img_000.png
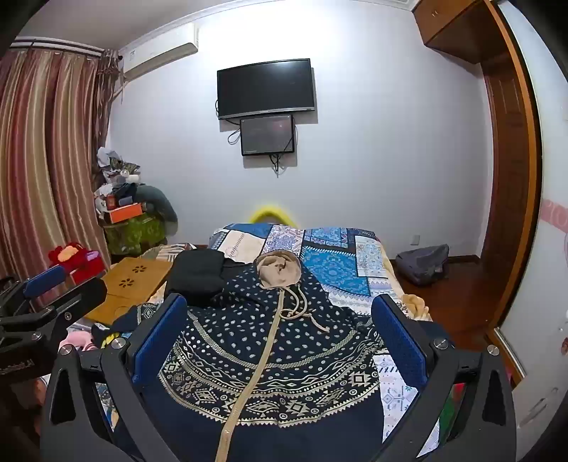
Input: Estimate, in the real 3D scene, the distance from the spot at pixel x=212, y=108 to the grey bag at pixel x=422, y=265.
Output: around 6.7 ft
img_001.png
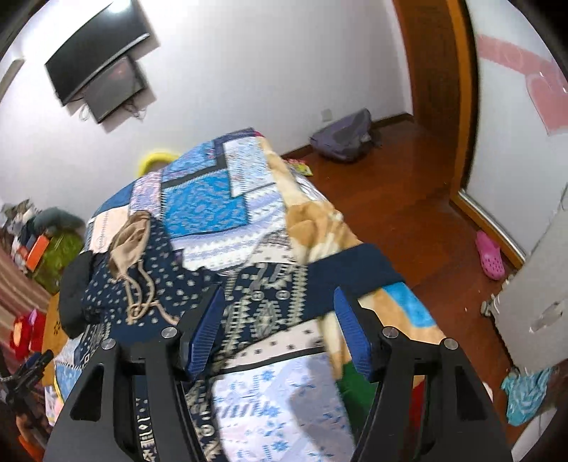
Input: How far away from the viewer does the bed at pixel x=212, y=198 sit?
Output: around 1.9 ft
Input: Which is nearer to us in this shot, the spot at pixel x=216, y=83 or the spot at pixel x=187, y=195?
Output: the spot at pixel x=187, y=195
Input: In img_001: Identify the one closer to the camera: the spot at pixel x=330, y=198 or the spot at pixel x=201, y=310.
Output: the spot at pixel x=201, y=310
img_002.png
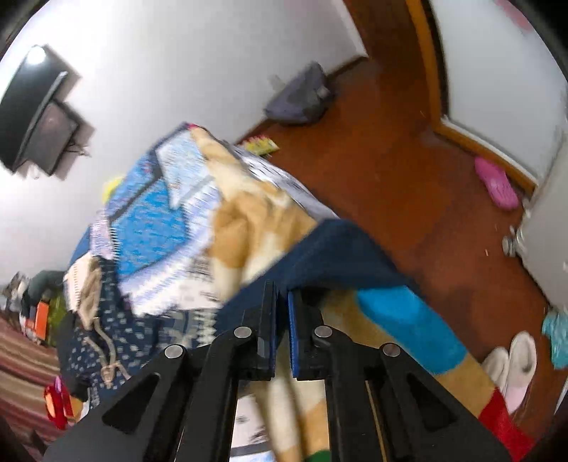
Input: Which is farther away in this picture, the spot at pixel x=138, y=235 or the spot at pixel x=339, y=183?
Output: the spot at pixel x=339, y=183
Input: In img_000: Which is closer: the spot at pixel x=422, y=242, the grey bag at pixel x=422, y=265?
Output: the grey bag at pixel x=422, y=265
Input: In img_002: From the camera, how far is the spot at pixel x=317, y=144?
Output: around 3.6 ft
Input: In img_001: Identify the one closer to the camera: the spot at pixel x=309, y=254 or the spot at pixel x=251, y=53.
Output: the spot at pixel x=309, y=254
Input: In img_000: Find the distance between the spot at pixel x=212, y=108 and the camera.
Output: around 4.9 ft
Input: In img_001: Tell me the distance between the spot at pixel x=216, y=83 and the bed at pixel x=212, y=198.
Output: around 3.3 ft
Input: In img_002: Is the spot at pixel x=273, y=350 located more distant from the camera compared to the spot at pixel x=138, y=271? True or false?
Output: false
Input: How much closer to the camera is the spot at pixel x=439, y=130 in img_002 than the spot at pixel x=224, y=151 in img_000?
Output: 3.0 ft
